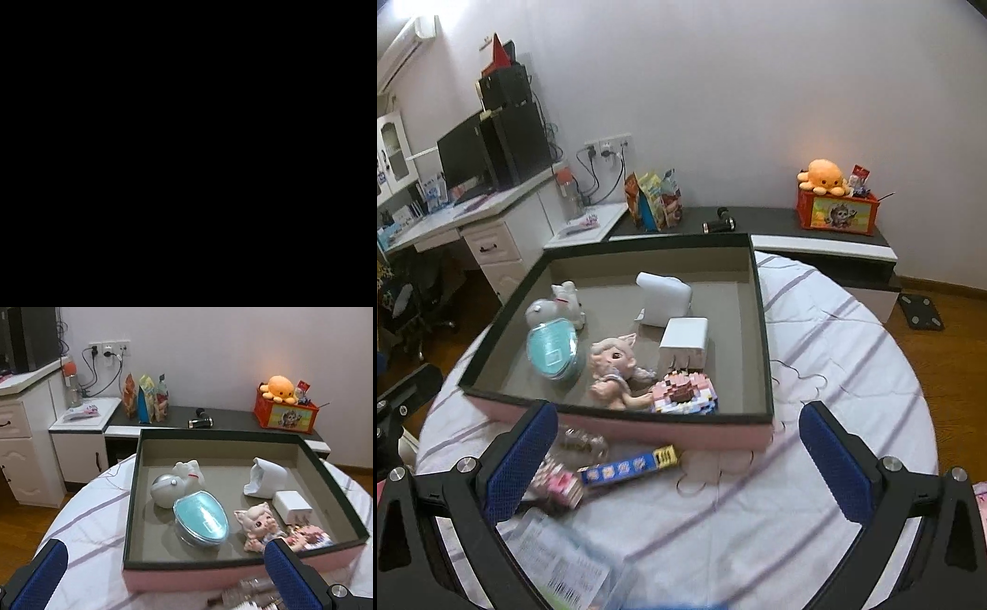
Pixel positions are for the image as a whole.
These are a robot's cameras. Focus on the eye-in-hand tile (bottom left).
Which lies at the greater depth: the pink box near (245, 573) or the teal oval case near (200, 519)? The teal oval case.
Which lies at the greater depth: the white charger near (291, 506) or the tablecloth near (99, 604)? The white charger.
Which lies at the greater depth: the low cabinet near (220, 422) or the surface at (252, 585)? The low cabinet near (220, 422).
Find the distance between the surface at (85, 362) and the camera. 123.0cm.
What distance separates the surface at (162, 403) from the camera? 117.9cm.
